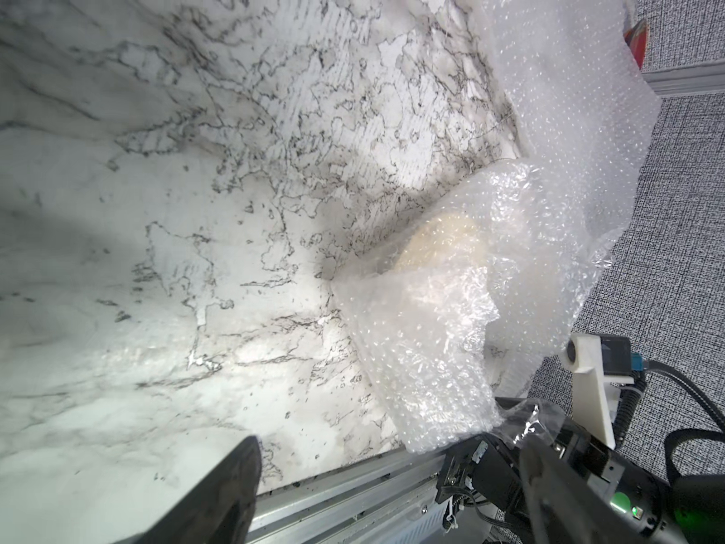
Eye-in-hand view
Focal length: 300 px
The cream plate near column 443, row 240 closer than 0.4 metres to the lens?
Yes
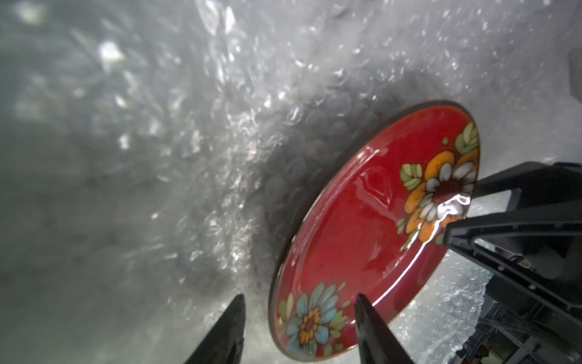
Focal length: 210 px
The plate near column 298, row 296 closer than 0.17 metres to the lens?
Yes
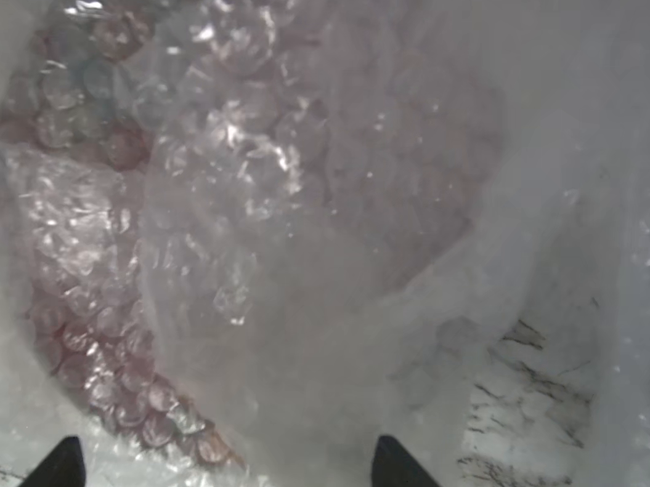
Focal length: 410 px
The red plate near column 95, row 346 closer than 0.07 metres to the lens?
No
